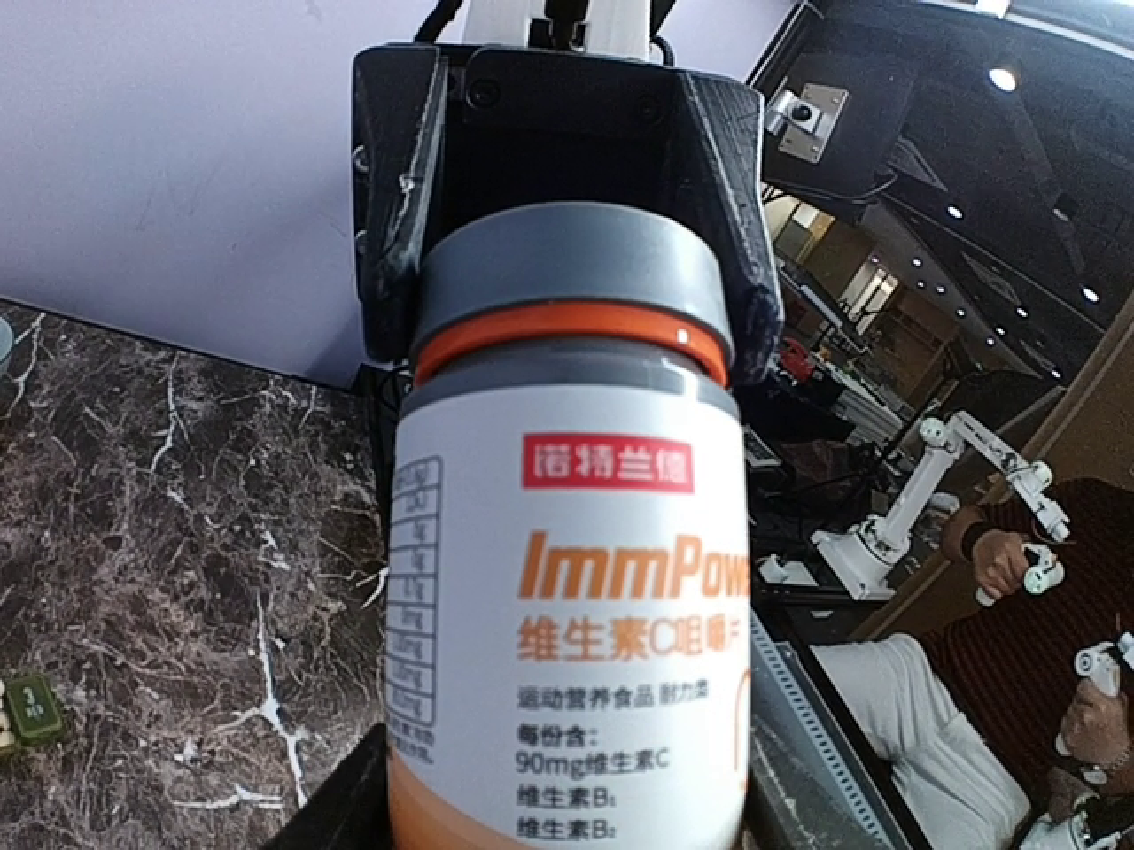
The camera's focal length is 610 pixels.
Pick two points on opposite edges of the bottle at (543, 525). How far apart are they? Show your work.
Actual size: about 4.6 cm
Edges: (390, 525), (746, 525)
Size in pixels = 746 - 390 = 356 px
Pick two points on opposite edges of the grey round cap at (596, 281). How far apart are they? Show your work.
Actual size: about 4.2 cm
Edges: (422, 277), (720, 284)
Size in pixels = sqrt((720 - 422)^2 + (284 - 277)^2) = 298 px
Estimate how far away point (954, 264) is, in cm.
416.8
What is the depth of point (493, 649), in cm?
6.2
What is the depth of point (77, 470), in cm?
39.9
